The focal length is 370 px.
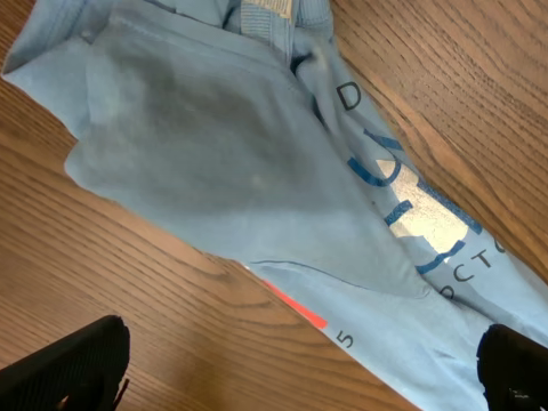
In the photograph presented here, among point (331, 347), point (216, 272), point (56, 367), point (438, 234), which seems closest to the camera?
point (56, 367)

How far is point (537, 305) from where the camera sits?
0.257 m

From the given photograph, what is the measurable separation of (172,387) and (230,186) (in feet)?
0.640

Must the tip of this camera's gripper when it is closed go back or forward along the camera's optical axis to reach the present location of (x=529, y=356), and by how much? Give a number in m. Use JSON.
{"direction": "back", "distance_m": 0.024}

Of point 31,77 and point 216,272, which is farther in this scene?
point 216,272

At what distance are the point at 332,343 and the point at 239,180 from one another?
0.501 ft

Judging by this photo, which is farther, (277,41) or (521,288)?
(521,288)

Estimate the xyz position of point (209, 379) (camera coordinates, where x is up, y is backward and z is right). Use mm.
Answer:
(-142, -307, -52)

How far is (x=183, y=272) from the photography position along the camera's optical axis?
0.265 m

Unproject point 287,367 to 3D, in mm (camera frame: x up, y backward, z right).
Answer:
(-130, -297, 11)

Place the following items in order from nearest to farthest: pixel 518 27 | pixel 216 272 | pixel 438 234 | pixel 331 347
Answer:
pixel 518 27 → pixel 438 234 → pixel 216 272 → pixel 331 347

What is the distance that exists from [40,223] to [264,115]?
16.7cm

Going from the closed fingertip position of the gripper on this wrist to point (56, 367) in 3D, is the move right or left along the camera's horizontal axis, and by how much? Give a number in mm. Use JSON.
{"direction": "left", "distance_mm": 48}

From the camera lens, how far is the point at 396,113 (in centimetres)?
21.2

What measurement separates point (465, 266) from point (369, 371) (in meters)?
0.117

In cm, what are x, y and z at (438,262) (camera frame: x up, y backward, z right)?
(-3.9, -24.7, 11.4)

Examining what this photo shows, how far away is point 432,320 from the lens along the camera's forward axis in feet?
0.836

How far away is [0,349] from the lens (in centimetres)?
30.5

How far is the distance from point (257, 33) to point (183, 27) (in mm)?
40

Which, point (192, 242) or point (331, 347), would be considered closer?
point (192, 242)

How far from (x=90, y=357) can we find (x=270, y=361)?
23.4 centimetres

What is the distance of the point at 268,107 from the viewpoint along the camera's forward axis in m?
0.211

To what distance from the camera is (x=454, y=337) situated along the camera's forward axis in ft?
0.846

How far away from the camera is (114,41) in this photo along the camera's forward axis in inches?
8.00

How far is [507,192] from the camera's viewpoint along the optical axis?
0.225 m

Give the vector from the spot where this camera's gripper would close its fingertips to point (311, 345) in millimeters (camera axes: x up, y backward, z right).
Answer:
(-75, -191, 22)

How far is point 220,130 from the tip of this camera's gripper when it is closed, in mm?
145
